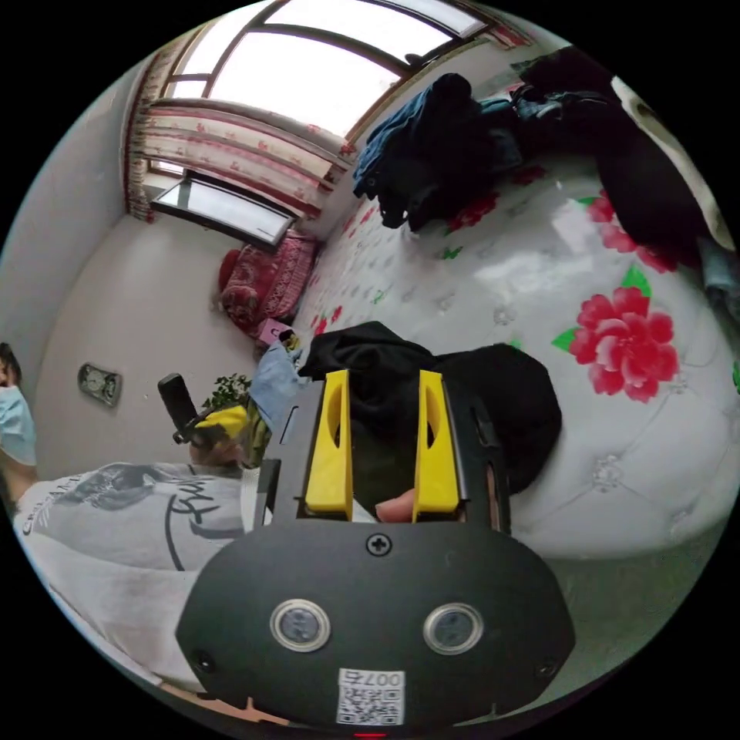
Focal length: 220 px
the point at (x=338, y=236) depth from viewpoint	1.54 m
depth at the point at (x=273, y=211)	1.79 m
distance from camera to the point at (x=224, y=301)	1.64 m
est. distance the point at (x=344, y=229) to the point at (x=475, y=307)	1.62 m
the point at (x=475, y=307) depth estimate	0.31 m
